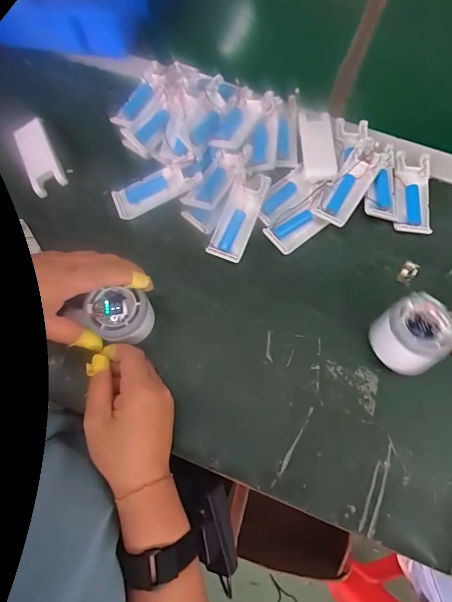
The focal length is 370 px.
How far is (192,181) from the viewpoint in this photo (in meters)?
0.412

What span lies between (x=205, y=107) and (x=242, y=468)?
16.20 inches

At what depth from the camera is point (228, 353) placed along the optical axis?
0.376m

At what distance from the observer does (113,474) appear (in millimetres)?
291

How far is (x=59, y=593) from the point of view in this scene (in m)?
0.217

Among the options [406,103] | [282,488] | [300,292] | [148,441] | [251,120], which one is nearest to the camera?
[148,441]

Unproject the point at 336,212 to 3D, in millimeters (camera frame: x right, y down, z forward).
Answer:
(122, -98, 404)

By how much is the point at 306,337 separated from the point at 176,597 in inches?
9.76

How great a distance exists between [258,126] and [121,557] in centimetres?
45.4

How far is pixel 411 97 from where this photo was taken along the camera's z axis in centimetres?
67.5

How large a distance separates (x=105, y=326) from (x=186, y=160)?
0.215 meters

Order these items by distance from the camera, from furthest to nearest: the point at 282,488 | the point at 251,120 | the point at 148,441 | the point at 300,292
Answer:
the point at 251,120 > the point at 300,292 > the point at 282,488 > the point at 148,441

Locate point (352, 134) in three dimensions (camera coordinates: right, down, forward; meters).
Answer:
(0.156, -0.206, 0.451)

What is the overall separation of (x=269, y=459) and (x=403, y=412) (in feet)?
0.465

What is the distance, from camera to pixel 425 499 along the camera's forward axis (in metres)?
0.333

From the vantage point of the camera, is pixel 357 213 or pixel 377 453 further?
pixel 357 213

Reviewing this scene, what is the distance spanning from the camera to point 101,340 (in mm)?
345

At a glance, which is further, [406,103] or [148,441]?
[406,103]

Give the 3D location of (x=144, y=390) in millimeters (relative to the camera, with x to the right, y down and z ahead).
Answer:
(-68, 75, 304)

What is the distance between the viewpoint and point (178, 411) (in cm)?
35.7

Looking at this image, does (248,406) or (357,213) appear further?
(357,213)

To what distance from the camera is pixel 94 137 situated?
50.7 centimetres
